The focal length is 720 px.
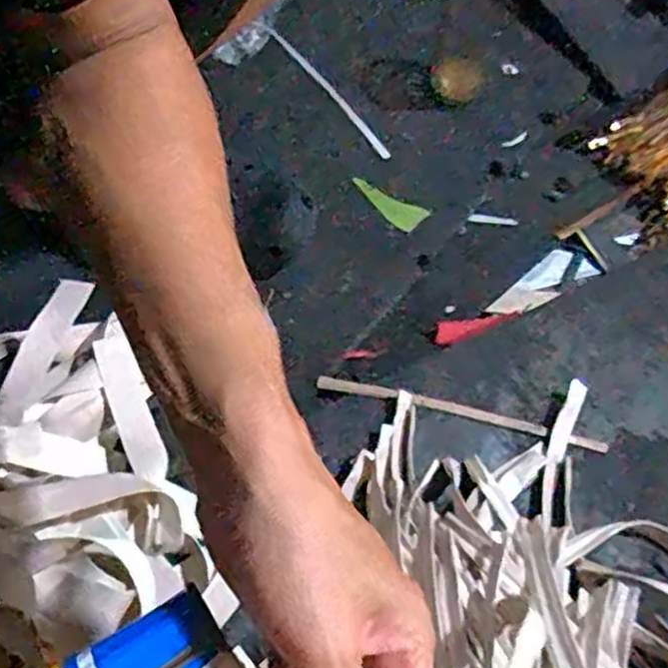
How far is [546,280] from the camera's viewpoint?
653mm

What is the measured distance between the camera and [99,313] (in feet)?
1.935

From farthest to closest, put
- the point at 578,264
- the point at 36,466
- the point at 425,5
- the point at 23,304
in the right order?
the point at 425,5 > the point at 578,264 > the point at 23,304 > the point at 36,466

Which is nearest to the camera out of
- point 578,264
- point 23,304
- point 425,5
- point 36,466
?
point 36,466

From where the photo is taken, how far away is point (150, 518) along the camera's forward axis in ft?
1.612

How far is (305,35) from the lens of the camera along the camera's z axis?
752 mm

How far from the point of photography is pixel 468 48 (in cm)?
76.8

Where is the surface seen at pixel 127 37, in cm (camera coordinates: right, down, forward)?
(-9.2, -13.1, 30.9)

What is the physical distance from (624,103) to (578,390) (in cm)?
35.5

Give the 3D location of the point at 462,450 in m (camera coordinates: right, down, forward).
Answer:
(0.096, 0.087, 0.545)

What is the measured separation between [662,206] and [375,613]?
0.569 m

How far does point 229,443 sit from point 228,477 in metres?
0.013

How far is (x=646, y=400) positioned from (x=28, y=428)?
18.92 inches

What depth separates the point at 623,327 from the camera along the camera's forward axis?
24.81 inches

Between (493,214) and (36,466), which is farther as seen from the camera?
(493,214)

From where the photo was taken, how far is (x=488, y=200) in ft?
2.250

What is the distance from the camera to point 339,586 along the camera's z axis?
25.2cm

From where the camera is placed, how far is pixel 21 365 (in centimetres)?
54.6

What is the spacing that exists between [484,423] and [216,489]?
33.4cm

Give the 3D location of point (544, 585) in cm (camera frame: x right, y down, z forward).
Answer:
(12.3, 14.7, 43.2)

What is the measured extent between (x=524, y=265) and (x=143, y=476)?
387mm

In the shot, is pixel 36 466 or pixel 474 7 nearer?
pixel 36 466

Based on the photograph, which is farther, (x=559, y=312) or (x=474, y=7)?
(x=474, y=7)
